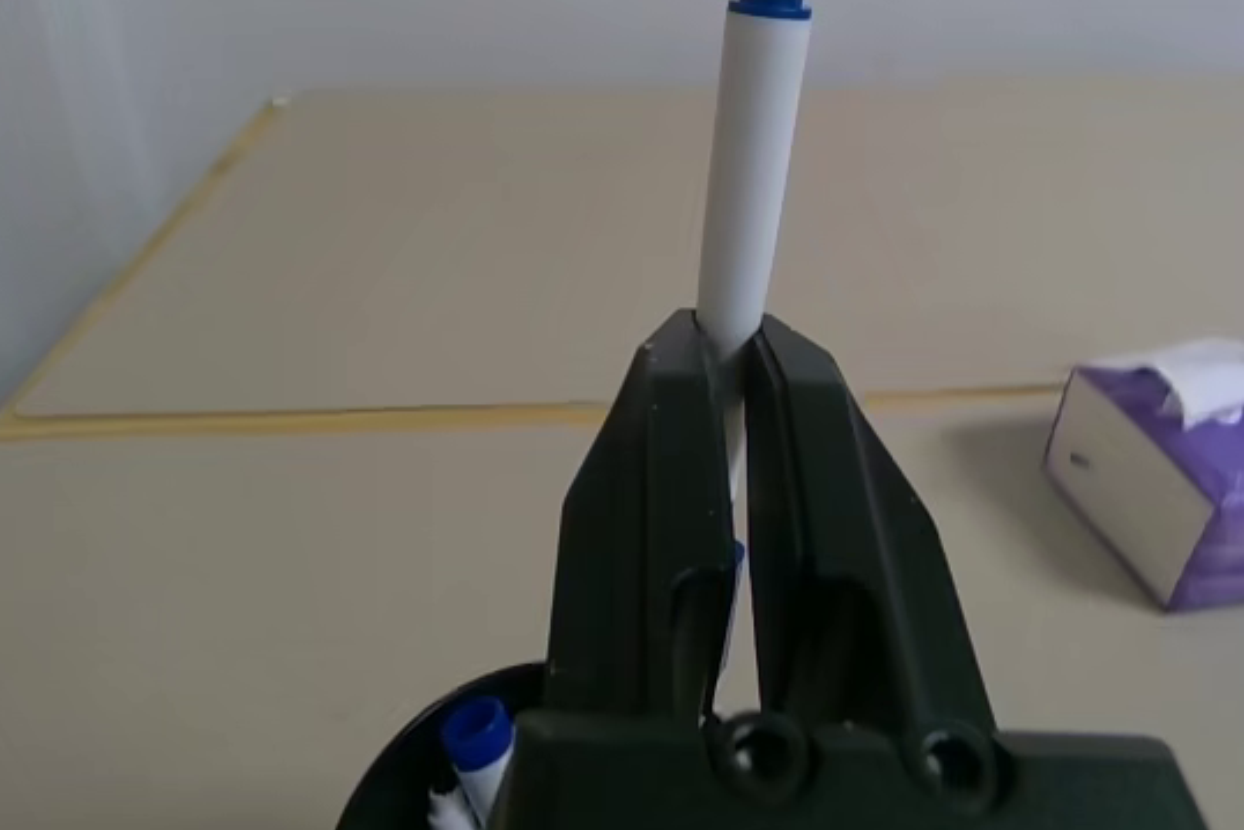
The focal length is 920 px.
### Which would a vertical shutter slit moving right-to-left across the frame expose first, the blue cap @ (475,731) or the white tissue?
the white tissue

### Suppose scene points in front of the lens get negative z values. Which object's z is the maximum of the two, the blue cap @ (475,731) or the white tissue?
the blue cap

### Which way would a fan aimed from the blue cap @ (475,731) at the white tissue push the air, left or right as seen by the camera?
right

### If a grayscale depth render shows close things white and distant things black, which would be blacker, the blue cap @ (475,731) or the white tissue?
the white tissue

